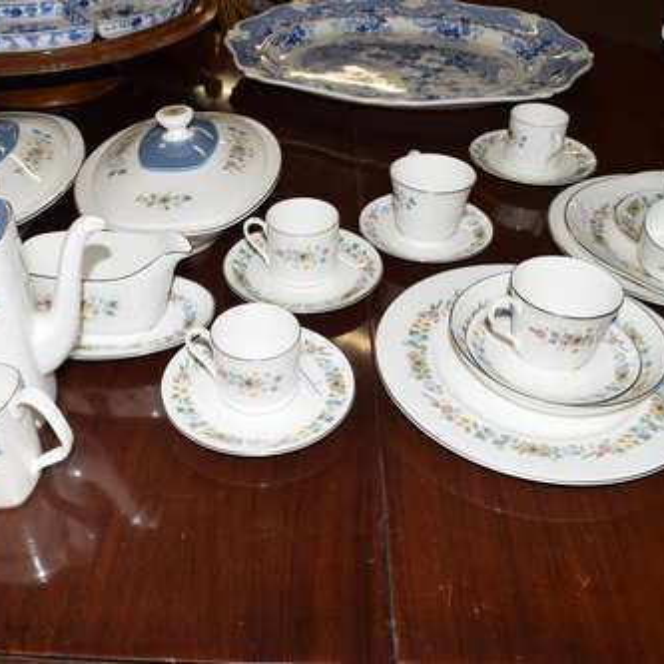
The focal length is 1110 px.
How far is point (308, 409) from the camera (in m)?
0.91
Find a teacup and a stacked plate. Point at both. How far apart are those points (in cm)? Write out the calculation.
Teacup: at (557, 312), depth: about 90.7 cm
Stacked plate: at (539, 401), depth: about 86.7 cm
Gap in the image plane: about 7.5 cm
Depth gap = 90.7 - 86.7 = 4.0 cm
Straight-line distance = sqrt(gap in the image plane^2 + depth gap^2) = sqrt(7.5^2 + 4.0^2) = 8.5 cm
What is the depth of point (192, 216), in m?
1.04
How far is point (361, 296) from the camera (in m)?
1.03
